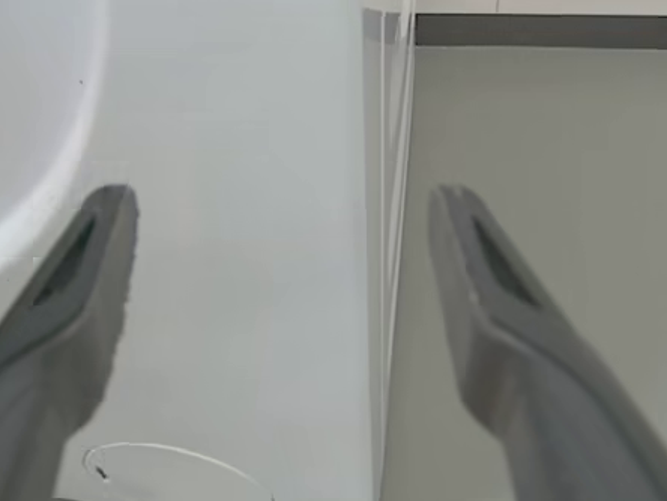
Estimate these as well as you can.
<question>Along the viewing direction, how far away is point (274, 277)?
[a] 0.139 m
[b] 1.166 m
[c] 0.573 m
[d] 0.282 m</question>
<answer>[d]</answer>
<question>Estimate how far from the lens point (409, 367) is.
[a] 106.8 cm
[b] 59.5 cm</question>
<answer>[b]</answer>
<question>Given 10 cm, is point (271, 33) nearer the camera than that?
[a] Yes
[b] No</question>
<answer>[b]</answer>
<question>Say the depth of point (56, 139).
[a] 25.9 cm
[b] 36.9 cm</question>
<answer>[a]</answer>
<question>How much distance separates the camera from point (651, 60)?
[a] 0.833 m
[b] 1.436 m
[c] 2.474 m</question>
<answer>[a]</answer>
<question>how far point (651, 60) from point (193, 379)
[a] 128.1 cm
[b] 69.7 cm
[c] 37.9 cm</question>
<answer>[b]</answer>
